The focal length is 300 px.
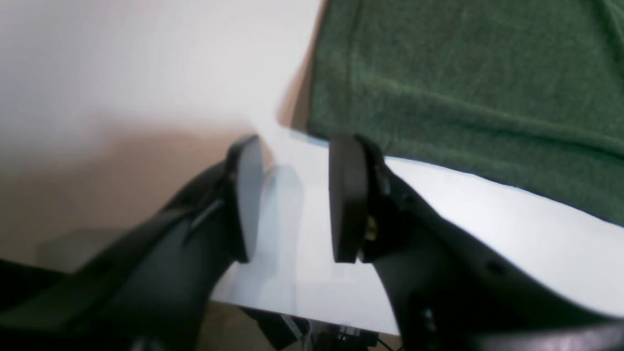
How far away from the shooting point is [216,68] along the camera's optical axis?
14.5cm

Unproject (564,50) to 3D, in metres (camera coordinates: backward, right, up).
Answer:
(-0.163, 0.136, 0.068)

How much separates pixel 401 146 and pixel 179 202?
0.369ft

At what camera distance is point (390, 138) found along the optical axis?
153mm

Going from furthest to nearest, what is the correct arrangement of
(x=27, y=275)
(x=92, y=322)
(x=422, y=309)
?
(x=27, y=275), (x=422, y=309), (x=92, y=322)

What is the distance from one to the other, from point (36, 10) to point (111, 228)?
111 millimetres

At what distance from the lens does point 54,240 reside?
5.39 inches

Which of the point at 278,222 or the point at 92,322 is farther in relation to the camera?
the point at 278,222

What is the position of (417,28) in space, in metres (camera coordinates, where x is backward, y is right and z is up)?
(-0.151, 0.053, 0.074)

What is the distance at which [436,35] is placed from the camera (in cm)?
15.2

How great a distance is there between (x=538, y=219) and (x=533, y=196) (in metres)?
0.012

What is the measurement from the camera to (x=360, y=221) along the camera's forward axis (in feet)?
0.276

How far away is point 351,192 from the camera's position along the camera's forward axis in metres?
0.084

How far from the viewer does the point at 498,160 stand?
0.158 metres

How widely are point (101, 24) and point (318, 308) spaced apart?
175mm

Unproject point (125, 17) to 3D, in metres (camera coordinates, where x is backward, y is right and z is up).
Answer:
(-0.140, -0.090, 0.077)

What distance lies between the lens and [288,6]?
0.149 metres

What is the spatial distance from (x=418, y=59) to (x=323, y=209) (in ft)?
0.293

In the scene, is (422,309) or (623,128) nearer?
(422,309)

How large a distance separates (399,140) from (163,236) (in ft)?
0.400

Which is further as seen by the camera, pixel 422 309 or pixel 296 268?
pixel 296 268

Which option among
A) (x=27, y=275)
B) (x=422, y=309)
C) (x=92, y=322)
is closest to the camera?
(x=92, y=322)

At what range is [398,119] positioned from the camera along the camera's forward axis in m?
0.150
